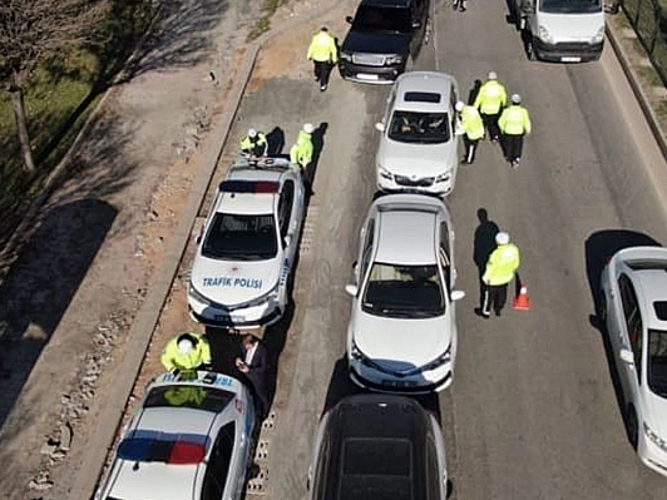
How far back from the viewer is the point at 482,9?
2515cm

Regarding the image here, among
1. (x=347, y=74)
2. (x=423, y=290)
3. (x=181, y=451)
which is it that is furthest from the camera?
(x=347, y=74)

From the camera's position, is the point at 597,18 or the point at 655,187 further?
the point at 597,18

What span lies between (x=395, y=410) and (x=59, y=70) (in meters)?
15.7

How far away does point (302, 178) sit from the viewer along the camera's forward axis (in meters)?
17.3

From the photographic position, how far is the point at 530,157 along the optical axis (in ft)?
60.9

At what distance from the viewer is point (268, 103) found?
20727 millimetres

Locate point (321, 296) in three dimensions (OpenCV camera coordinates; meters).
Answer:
(-0.21, 0.83, 15.37)

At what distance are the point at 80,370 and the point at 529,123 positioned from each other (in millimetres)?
10337

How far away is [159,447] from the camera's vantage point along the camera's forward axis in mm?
10947

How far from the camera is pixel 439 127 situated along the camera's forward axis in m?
17.2

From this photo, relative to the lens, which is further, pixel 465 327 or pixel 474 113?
pixel 474 113

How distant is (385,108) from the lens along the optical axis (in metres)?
20.3

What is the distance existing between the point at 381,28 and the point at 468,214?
660 cm

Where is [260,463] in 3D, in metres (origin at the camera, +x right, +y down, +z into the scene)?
(-1.07, 3.13, 12.64)

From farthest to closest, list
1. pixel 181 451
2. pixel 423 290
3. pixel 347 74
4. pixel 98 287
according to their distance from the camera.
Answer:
pixel 347 74, pixel 98 287, pixel 423 290, pixel 181 451

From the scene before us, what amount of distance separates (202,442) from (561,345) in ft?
20.9

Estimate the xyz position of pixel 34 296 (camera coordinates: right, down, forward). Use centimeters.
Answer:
(-546, 85, 1591)

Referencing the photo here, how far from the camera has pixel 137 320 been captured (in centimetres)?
1521

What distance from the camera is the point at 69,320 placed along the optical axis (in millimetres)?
15376

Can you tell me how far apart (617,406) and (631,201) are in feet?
18.6

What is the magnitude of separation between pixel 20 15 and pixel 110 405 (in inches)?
326

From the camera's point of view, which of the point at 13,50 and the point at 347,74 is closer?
the point at 13,50
